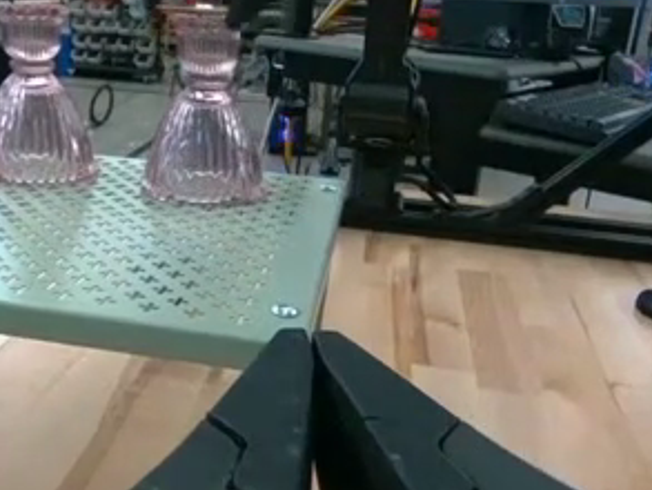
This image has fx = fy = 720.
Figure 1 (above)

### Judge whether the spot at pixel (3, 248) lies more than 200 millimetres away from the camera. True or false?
true

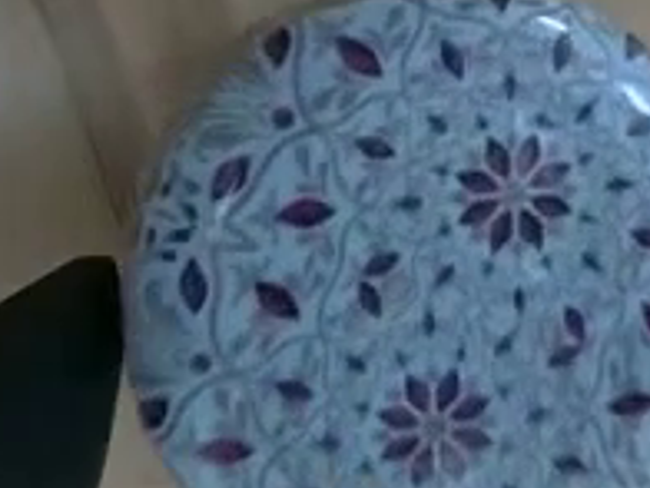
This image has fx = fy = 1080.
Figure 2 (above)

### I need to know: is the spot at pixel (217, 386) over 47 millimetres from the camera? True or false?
true

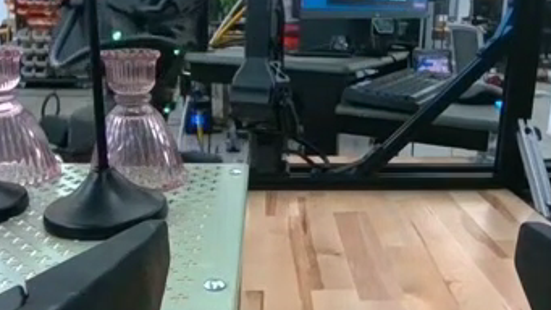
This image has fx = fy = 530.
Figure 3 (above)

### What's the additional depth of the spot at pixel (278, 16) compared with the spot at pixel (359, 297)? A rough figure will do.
231 millimetres

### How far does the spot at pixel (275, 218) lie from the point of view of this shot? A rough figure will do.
599 millimetres

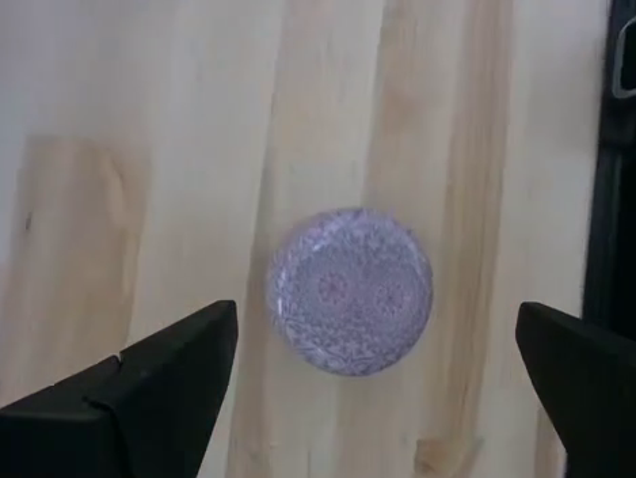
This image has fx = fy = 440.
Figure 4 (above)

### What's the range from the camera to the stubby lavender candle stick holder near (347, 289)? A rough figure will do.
201 millimetres

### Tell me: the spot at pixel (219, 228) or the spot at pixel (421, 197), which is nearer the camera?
the spot at pixel (219, 228)

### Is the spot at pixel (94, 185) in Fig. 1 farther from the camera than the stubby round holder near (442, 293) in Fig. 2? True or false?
true

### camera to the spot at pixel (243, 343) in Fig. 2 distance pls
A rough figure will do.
101 millimetres

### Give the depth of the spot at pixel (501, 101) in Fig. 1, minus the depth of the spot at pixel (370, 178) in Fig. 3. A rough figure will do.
554 millimetres

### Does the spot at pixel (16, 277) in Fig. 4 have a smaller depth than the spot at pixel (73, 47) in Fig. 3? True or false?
true

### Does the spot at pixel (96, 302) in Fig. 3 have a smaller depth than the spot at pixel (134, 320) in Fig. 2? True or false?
true

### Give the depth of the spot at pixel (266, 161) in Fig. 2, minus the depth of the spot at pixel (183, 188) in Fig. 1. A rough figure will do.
-261 millimetres

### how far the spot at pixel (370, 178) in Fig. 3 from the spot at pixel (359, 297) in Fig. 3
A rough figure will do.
280 millimetres

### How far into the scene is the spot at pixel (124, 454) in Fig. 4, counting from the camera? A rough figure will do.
63 millimetres

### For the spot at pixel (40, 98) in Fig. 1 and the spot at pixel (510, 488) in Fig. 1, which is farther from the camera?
the spot at pixel (40, 98) in Fig. 1

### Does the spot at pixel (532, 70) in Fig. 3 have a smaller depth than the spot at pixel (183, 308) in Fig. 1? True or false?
false

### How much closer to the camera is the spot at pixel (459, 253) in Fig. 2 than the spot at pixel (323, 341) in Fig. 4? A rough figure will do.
92 millimetres

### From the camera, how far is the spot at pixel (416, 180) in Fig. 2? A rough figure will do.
100 millimetres

